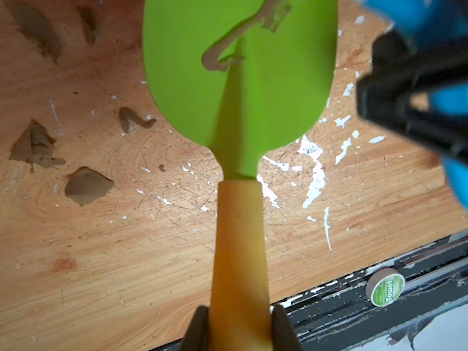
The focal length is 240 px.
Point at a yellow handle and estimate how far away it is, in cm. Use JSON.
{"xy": [240, 344], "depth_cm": 7.0}
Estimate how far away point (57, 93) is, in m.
0.145
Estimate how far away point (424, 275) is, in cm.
30.1
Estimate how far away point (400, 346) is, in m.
0.345
